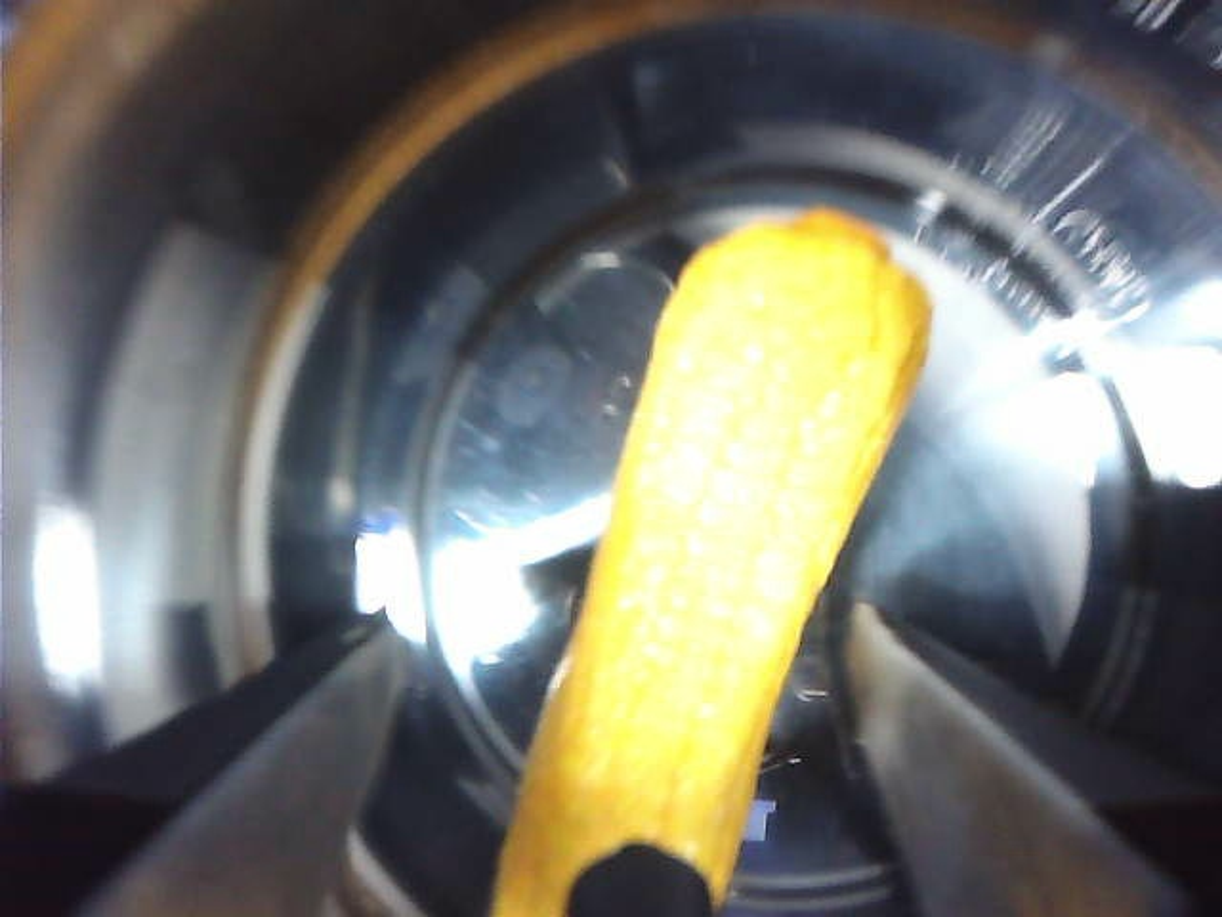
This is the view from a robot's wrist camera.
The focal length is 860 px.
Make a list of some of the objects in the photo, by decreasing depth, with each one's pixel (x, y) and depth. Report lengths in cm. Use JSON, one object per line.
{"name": "shiny metal pot", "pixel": [316, 316], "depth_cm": 14.1}
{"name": "yellow corn cob", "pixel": [783, 367], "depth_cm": 10.6}

